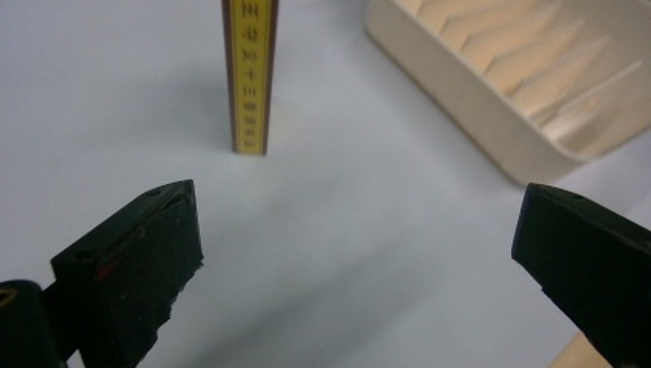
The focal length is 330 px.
the surface at (x=364, y=25) distance from lens - 31.2 cm
the surface at (x=570, y=39) observed depth - 29.0 cm
depth of the surface at (x=435, y=134) - 26.0 cm
the surface at (x=507, y=172) observed depth - 25.1 cm
